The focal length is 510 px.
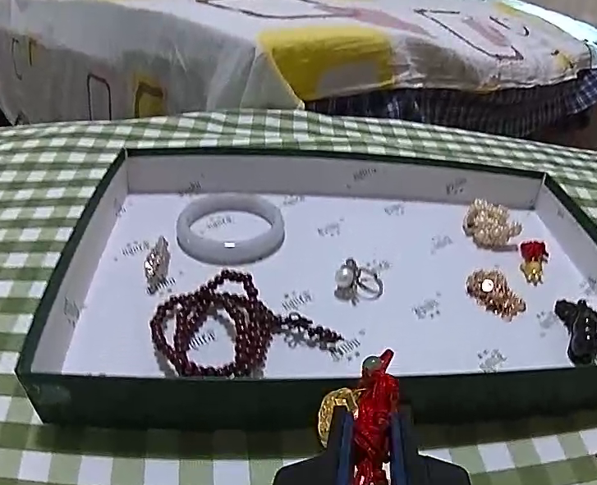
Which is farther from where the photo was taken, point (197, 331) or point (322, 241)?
point (322, 241)

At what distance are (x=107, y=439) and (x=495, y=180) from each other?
12.95 inches

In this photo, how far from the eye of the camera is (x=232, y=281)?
0.938ft

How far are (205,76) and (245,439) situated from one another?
0.502 metres

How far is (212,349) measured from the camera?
242mm

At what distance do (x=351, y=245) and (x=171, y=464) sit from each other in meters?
0.184

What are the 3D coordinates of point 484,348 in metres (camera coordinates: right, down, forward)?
(0.099, 0.056, 0.254)

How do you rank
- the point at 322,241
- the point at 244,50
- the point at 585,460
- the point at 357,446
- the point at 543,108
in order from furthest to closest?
the point at 543,108 → the point at 244,50 → the point at 322,241 → the point at 585,460 → the point at 357,446

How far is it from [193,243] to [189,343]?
0.076 m

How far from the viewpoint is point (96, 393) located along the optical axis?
18.4 cm

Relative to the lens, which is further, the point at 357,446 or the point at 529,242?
the point at 529,242

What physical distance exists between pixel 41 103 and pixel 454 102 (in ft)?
3.010

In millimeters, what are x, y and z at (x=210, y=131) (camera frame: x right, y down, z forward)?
(-87, -109, 484)

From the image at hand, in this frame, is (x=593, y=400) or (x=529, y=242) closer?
(x=593, y=400)

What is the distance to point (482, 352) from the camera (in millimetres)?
251

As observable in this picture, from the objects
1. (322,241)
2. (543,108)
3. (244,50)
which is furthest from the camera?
(543,108)

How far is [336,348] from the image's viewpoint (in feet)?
0.813

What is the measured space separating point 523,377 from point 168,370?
0.162m

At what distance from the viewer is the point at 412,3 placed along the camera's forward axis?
1093mm

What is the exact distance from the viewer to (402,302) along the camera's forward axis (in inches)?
11.09

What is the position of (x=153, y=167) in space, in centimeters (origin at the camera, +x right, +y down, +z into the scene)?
(-10.7, -5.6, 35.8)

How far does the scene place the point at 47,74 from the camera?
99.1cm

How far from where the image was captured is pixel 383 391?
0.418 feet
